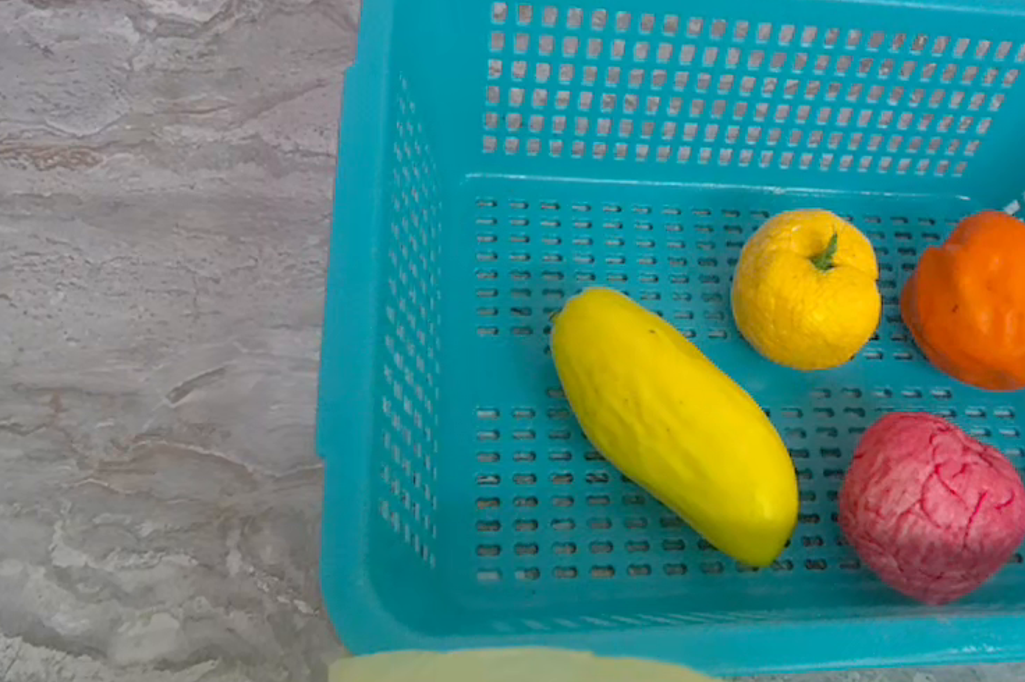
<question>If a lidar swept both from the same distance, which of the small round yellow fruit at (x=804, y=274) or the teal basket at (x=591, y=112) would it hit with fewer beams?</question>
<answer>The small round yellow fruit</answer>
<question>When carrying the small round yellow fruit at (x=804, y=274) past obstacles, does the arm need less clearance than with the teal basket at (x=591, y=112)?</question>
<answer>Yes</answer>
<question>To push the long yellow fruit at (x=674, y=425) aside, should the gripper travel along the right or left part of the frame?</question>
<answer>Right</answer>
